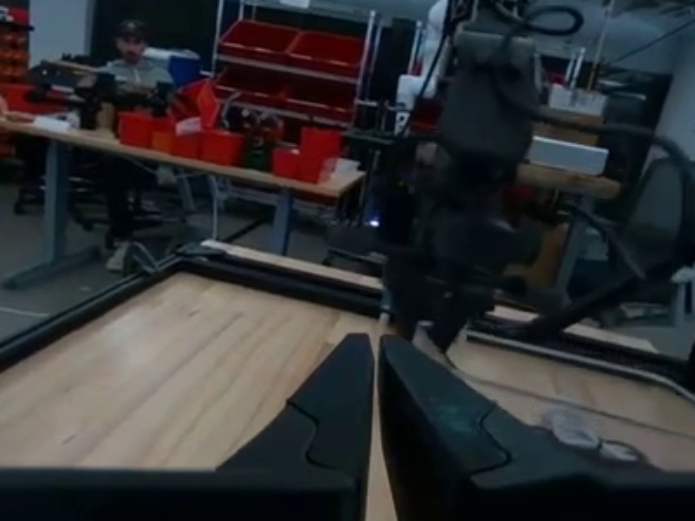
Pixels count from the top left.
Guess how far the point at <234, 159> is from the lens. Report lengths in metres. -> roughly 2.299 metres
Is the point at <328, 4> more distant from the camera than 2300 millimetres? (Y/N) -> Y
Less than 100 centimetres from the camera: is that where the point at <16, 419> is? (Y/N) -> Y
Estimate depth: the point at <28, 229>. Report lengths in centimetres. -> roughly 346.6 centimetres
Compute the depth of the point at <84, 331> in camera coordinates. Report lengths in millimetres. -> roughly 593 millimetres
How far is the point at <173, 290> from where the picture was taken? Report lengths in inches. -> roughly 29.7 inches
